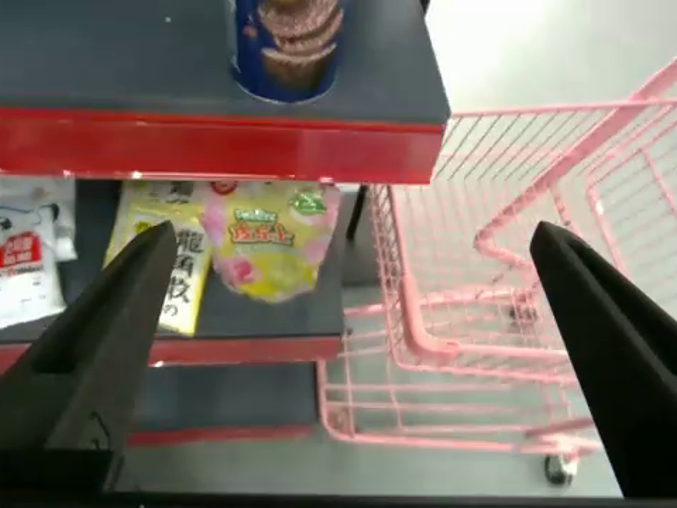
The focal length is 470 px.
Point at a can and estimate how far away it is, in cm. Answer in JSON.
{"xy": [287, 30], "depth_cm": 22.4}
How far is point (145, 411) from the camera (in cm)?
94.3
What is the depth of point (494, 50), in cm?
197.4
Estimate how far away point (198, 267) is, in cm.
64.3
